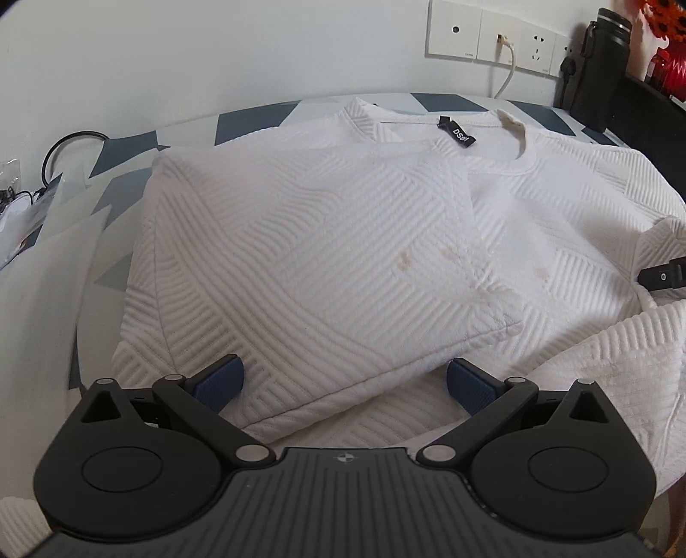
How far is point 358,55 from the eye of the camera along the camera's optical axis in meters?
0.361

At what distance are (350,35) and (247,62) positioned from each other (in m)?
0.143

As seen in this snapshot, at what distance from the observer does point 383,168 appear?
9.12 inches

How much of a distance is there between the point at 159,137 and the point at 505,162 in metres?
0.418

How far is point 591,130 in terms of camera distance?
40.3 centimetres

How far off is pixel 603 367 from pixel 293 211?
22.2 centimetres

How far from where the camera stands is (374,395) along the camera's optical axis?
0.144m

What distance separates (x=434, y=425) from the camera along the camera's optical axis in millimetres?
137

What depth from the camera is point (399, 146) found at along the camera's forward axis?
0.262m

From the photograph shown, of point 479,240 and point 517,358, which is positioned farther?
point 479,240

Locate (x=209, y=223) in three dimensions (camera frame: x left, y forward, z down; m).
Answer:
(0.093, 0.206, -0.043)

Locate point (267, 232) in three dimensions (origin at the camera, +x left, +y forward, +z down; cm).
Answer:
(4.9, 20.1, -3.5)

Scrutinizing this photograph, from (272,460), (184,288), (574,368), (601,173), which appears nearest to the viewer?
(272,460)

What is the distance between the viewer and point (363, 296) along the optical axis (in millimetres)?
174

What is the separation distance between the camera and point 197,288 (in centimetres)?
17.3

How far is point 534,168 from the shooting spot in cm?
27.7

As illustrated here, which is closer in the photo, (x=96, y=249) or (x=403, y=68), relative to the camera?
(x=96, y=249)

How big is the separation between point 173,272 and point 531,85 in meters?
0.620

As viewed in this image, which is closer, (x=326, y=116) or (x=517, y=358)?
(x=517, y=358)

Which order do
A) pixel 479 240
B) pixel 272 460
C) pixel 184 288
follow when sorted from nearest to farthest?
pixel 272 460, pixel 184 288, pixel 479 240

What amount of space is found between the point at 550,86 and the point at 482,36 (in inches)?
7.53

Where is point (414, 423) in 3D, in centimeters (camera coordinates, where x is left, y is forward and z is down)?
(-3.3, 13.8, 6.4)

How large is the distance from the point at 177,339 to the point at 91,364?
0.078 metres
